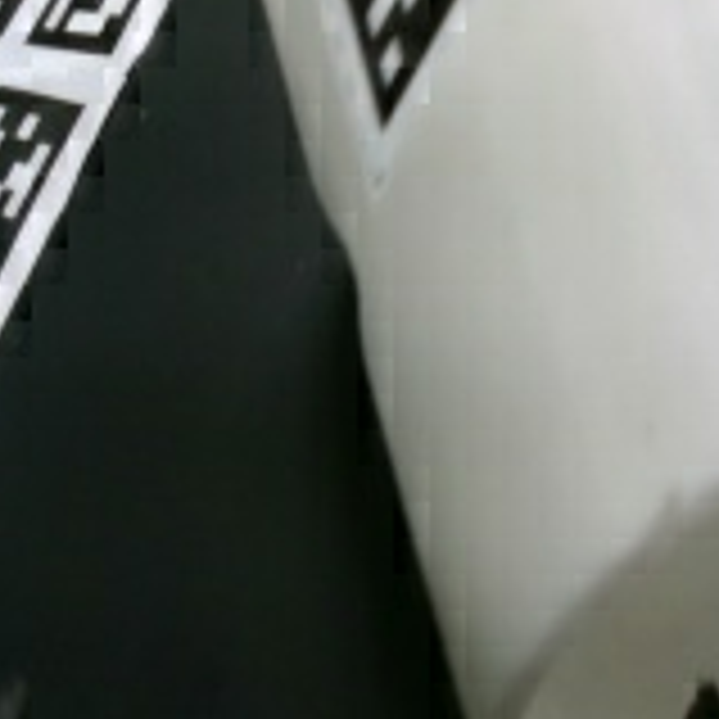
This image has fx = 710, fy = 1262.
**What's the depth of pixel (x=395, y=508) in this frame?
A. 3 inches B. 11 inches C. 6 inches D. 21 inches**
C

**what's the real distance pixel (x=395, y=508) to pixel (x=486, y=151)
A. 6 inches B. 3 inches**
B

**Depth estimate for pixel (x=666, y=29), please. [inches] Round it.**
3 inches

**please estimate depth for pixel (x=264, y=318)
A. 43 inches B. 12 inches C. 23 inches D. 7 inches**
D

